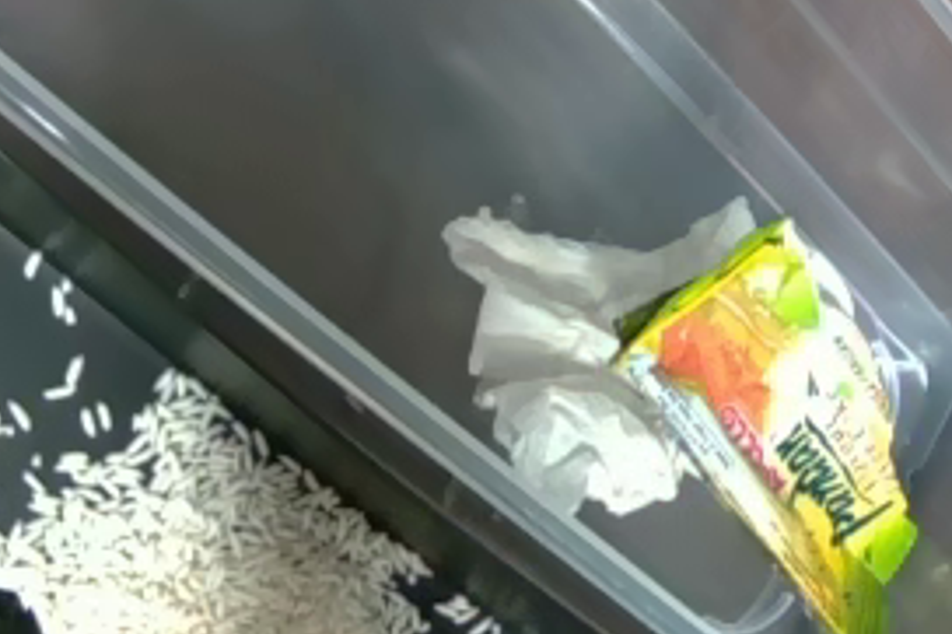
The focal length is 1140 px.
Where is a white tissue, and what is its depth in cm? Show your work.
Location: (575, 422)
Endpoints: (601, 247), (615, 509)
Size in pixels = sqrt((615 - 601)^2 + (509 - 247)^2) = 262 px
Physical size ≈ 6.4 cm
Distance = focal length * physical size / size in pixels = 1140 * 6.4 / 262 = 27.8 cm
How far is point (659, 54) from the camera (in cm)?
31.3
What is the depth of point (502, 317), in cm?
27.0
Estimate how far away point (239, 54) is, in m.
0.266
